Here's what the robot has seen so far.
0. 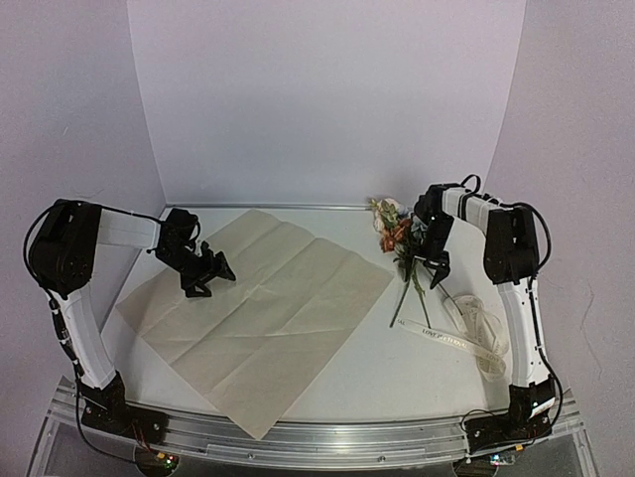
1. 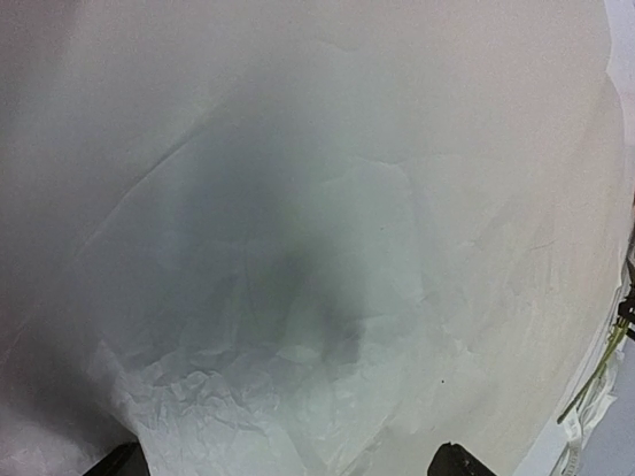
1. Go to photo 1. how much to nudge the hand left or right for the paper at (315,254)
0.5 cm to the right
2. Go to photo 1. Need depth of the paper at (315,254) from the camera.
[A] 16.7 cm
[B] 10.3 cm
B
